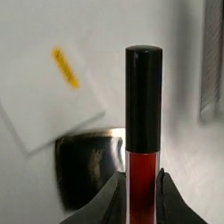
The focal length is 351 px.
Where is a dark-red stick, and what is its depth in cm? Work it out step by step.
Pixel: (144, 101)
Endpoints: (127, 165), (158, 165)
Apparent size = 158 − 127 = 31 px
Physical size ≈ 1.2 cm
Distance from the camera = focal length × physical size ÷ apparent size = 351 × 1.2 ÷ 31 = 13.6 cm
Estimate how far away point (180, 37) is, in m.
0.332
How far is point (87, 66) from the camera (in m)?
0.317
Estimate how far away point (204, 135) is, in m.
0.327
